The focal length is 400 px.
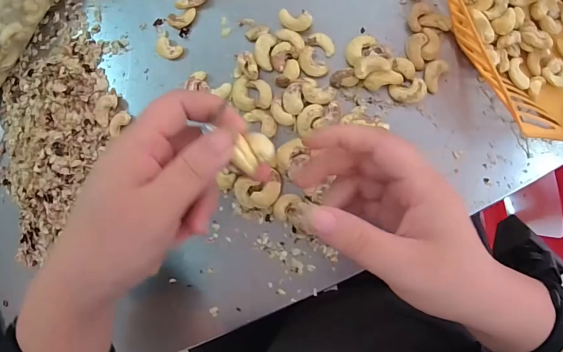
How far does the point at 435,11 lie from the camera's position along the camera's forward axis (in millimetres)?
266

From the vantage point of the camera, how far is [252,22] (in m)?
0.29

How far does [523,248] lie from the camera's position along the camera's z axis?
23.7 centimetres

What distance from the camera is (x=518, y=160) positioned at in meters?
0.27

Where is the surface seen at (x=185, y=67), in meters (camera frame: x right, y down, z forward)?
(-0.077, -0.087, 0.304)

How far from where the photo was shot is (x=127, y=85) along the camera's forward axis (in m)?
0.31

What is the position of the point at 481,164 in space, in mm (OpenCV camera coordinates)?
(150, -11, 270)

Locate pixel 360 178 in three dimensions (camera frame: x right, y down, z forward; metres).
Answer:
(0.046, 0.001, 0.228)

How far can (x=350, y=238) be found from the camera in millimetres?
184

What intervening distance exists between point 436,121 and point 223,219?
0.18m

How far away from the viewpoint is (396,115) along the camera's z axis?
0.28m

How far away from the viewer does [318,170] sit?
22.1 cm

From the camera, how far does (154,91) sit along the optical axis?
12.11 inches
